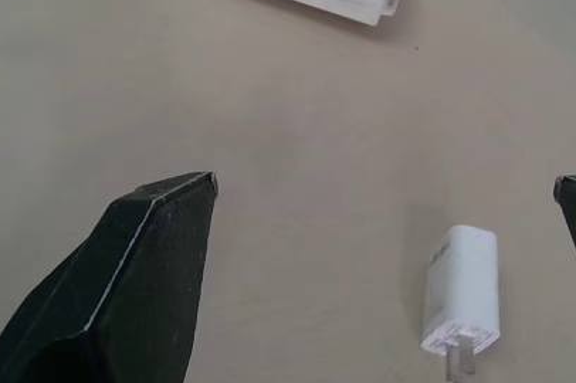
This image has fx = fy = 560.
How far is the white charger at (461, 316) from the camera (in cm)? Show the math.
Actual span ≈ 6.7 cm
Edge pixels: (457, 382), (468, 226)
Span in the image = sqrt((468 - 457)^2 + (382 - 226)^2) = 156 px
Distance from the camera = focal length * actual span / span in the image = 560 * 6.7 / 156 = 24.1 cm
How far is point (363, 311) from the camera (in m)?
0.26
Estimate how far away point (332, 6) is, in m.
0.35
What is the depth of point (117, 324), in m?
0.06
